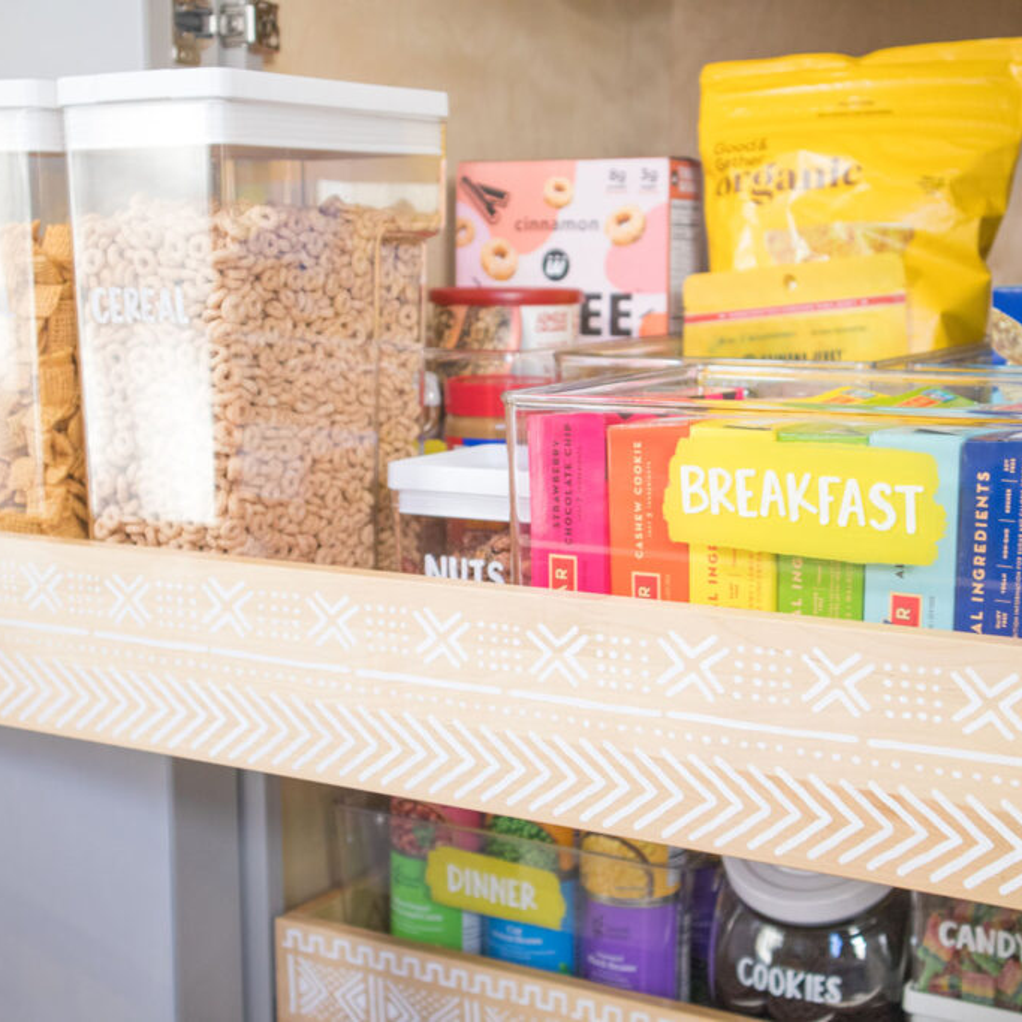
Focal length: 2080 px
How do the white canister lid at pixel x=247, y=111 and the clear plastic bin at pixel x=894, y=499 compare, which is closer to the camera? The clear plastic bin.
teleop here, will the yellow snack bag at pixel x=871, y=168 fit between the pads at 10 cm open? Nope.
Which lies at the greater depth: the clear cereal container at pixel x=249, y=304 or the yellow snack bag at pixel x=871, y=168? The yellow snack bag.
